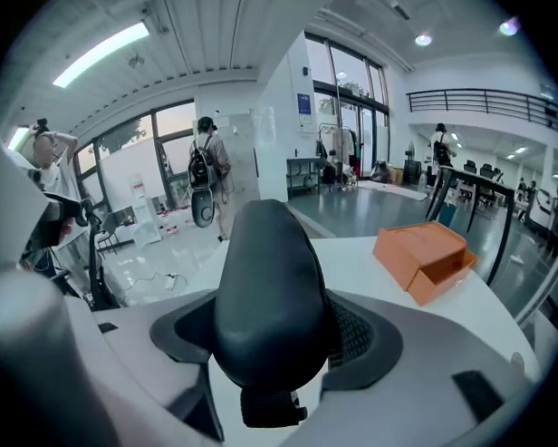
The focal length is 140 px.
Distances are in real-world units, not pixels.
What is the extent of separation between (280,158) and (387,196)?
233.3cm

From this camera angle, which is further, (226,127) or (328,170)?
(328,170)

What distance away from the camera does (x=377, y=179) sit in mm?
3531

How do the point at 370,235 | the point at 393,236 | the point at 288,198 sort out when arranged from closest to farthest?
the point at 393,236 → the point at 370,235 → the point at 288,198

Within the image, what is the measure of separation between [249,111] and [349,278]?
2.589m

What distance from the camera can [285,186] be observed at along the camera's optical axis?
2.411 metres

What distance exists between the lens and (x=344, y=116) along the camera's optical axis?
292.6 centimetres

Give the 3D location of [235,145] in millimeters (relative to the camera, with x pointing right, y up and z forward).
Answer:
(-681, 1242, 1938)

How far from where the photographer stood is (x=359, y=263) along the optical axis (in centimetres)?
32.2

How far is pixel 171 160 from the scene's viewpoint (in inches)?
85.86

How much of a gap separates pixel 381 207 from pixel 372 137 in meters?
3.109

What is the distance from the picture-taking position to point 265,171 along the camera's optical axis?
2233 millimetres

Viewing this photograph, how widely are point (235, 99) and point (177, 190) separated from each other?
7.180ft

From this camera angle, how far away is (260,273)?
0.083 meters

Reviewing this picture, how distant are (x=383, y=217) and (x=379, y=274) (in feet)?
6.240

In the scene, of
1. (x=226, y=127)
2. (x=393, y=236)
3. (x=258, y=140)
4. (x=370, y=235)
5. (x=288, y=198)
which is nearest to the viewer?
(x=393, y=236)

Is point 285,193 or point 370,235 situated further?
point 285,193

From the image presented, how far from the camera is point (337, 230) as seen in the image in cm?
151.9

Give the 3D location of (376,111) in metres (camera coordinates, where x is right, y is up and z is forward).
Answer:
(3.150, 3.600, 3.085)

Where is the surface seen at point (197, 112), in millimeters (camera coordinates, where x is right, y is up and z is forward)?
(-1450, 1994, 1822)

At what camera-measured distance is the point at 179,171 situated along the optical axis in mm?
2333

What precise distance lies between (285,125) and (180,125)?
6.953 feet

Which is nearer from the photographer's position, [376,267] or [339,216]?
[376,267]
